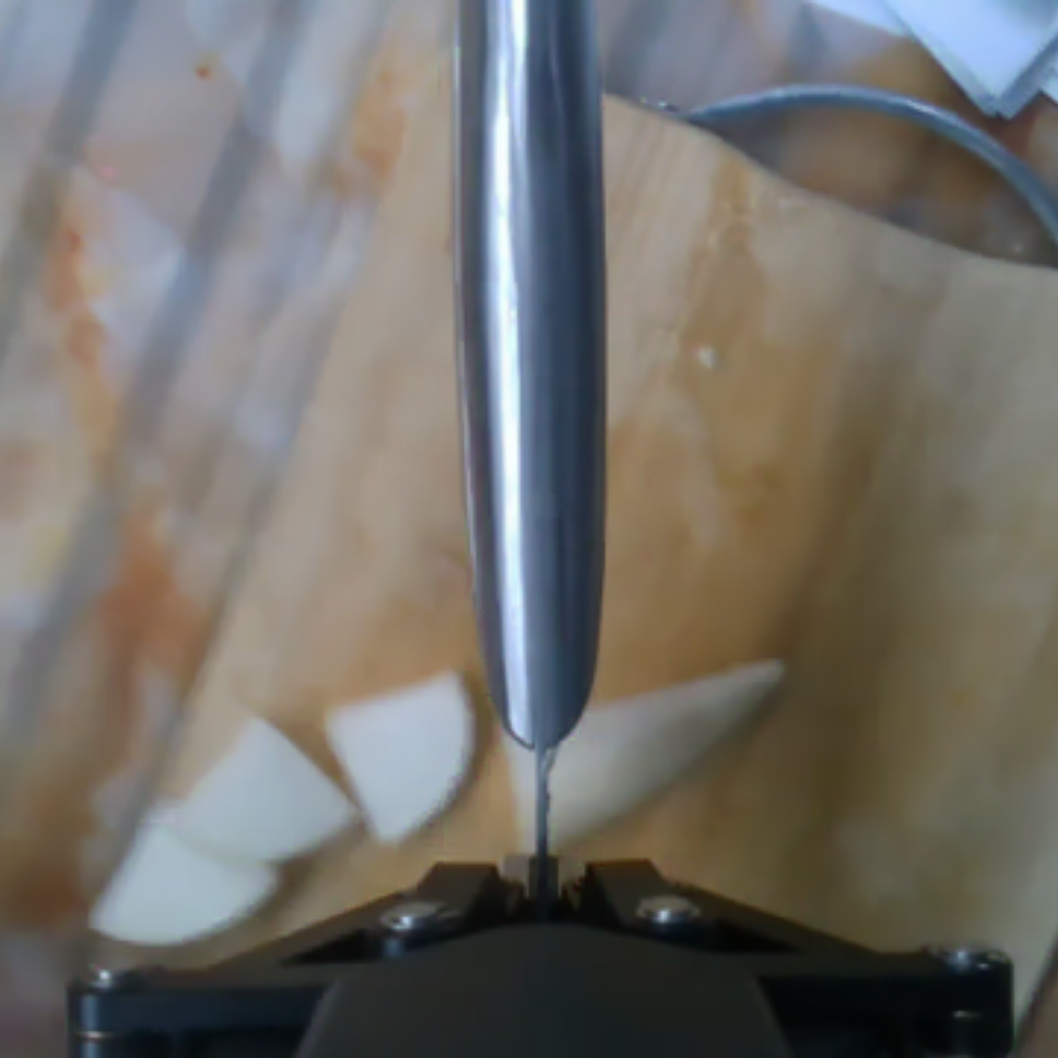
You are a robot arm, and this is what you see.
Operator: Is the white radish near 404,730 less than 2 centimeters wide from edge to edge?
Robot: no
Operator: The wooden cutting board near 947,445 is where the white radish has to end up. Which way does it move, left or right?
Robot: right
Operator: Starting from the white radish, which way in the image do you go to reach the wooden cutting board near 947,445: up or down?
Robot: up
